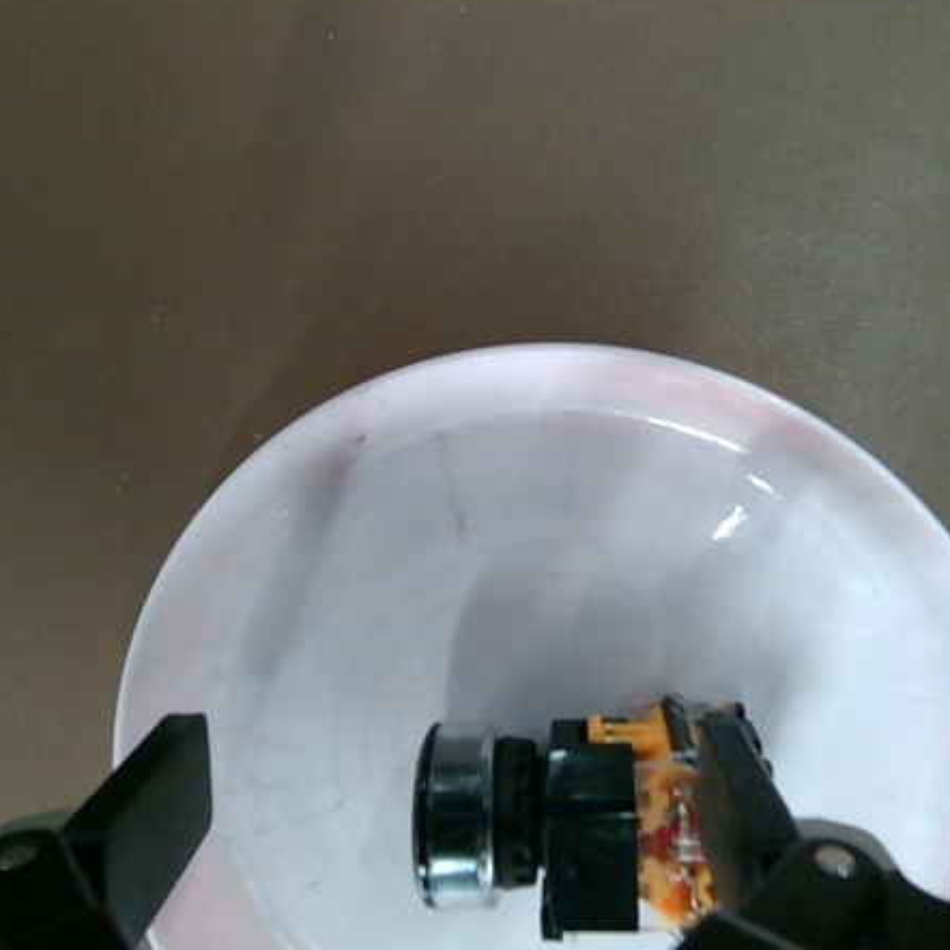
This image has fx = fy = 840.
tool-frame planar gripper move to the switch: 25mm right and 14mm down
